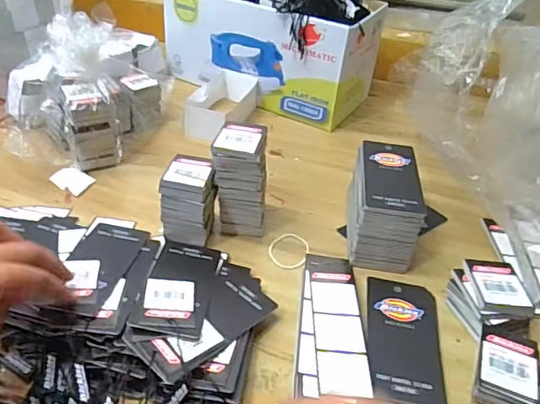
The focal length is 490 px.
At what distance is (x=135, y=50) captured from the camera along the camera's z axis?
2.073ft

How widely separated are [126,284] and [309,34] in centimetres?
36.4

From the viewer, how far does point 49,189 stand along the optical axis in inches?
19.07

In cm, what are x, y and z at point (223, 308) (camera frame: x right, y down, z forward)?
(-3.5, 7.7, 36.0)

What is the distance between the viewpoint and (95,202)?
47.6cm

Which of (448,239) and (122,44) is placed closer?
(448,239)

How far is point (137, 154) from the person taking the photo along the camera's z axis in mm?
547

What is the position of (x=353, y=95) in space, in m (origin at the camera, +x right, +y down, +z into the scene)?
(0.109, -0.139, 0.645)

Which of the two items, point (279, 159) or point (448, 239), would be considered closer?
point (448, 239)

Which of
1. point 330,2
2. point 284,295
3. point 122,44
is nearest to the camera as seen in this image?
point 284,295

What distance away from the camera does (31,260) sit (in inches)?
12.03

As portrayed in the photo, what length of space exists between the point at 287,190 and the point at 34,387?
0.972 ft

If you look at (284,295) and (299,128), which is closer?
(284,295)

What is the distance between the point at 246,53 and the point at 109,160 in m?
0.23

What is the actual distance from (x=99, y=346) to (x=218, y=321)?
0.08 metres

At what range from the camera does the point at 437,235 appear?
1.592 feet

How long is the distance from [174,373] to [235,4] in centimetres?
46.0

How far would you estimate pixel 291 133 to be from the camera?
2.029 feet

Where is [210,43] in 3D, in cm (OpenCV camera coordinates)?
(-7.9, -21.3, 64.4)

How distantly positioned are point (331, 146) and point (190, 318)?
32.9 centimetres

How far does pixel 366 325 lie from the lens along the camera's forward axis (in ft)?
1.24

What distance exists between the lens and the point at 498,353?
35.5cm

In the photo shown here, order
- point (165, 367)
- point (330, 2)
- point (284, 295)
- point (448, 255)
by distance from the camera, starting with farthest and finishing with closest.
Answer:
point (330, 2), point (448, 255), point (284, 295), point (165, 367)
